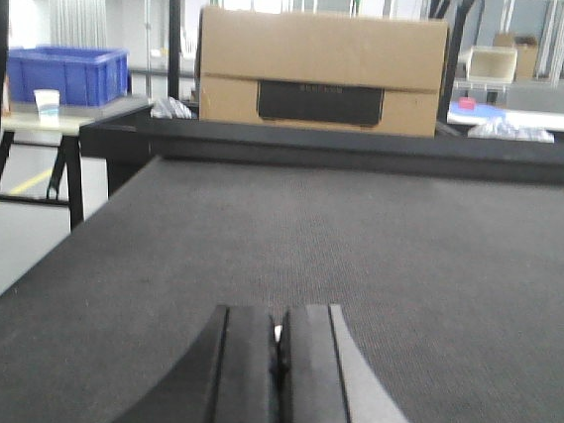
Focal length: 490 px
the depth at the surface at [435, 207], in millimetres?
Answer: 758
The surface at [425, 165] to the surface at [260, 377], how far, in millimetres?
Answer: 900
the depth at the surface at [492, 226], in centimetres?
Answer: 69.6
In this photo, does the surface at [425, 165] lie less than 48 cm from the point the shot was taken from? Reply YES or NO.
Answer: NO
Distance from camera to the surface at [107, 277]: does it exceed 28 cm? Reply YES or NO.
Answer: YES
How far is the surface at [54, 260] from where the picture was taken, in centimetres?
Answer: 51.8
